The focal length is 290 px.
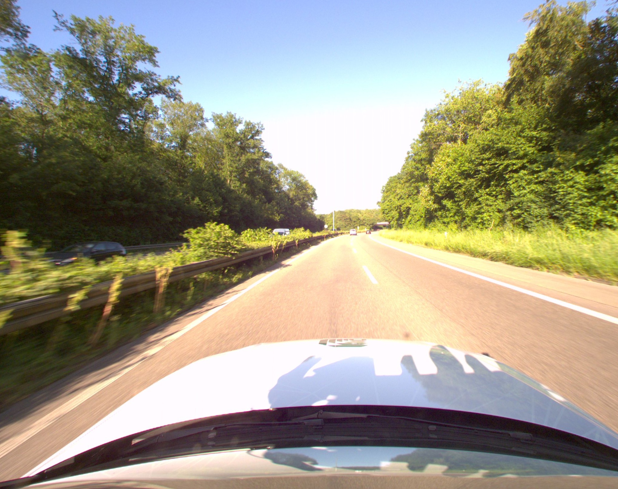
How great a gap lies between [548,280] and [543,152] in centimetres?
1434

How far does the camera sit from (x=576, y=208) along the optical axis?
12.7 metres

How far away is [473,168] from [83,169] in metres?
33.4

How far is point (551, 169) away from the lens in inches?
521

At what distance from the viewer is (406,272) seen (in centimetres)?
1048

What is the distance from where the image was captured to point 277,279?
934cm

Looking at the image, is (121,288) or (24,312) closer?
(24,312)

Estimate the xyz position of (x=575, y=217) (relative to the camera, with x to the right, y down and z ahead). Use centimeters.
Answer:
(1304, -126, 1281)

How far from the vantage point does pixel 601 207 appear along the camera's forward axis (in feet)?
37.4

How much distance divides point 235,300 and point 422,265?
8.90 meters

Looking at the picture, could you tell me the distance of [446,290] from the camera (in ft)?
23.3

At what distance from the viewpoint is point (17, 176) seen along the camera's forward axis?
19.4m

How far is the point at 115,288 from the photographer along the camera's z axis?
4398 millimetres

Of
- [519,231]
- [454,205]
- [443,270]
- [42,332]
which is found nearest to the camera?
[42,332]

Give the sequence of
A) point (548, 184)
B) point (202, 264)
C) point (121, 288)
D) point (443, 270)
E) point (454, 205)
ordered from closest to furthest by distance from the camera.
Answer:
point (121, 288)
point (202, 264)
point (443, 270)
point (548, 184)
point (454, 205)

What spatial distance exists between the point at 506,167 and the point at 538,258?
11.6 metres

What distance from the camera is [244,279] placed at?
948 centimetres

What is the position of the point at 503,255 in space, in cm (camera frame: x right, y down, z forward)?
(902, 52, 1261)

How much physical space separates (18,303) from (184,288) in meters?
3.82

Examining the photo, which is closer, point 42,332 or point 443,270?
point 42,332

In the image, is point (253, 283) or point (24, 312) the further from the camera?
point (253, 283)

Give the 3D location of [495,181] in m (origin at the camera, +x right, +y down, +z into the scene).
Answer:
(14.36, -4.77, 20.66)

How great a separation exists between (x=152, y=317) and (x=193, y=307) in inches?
36.5
